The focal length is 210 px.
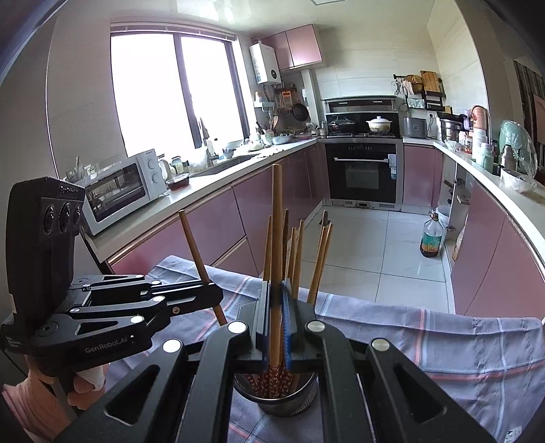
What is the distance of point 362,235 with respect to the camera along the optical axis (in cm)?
173.2

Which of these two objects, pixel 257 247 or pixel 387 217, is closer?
pixel 257 247

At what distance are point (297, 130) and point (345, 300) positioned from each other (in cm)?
239.6

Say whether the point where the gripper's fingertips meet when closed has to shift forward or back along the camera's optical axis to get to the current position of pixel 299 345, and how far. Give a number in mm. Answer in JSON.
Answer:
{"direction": "back", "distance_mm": 56}

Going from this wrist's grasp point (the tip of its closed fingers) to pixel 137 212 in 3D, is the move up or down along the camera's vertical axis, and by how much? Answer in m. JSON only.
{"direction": "up", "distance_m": 0.145}

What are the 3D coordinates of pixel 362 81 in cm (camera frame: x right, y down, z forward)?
(104.3, -181.4, 178.3)

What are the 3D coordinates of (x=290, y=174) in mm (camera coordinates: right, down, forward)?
(132, -491, 1616)

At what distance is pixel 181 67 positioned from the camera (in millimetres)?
1221

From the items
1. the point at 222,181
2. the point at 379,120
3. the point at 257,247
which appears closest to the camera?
the point at 222,181

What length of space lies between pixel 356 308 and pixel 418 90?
100.20 inches

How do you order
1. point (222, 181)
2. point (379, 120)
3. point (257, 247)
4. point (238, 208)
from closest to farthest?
point (222, 181), point (238, 208), point (257, 247), point (379, 120)

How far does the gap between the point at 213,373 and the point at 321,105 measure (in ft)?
9.153

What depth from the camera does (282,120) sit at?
2170mm

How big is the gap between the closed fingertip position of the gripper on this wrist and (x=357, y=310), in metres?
0.231

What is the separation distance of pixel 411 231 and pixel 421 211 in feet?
1.294

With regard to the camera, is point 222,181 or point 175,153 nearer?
point 222,181

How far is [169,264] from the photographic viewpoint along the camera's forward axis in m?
0.514

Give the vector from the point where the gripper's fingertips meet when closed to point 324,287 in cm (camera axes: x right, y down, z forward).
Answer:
(33.6, 30.2, 120.0)

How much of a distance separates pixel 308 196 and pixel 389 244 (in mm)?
883

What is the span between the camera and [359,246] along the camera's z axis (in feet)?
5.292

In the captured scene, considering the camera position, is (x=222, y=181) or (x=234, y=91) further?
(x=234, y=91)

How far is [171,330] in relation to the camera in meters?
0.329

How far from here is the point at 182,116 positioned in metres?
1.398

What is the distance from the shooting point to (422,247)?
4.306ft

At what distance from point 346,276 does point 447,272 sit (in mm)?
768

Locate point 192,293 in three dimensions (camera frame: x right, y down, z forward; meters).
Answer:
(-0.058, 0.041, 0.138)

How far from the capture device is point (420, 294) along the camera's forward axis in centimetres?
105.4
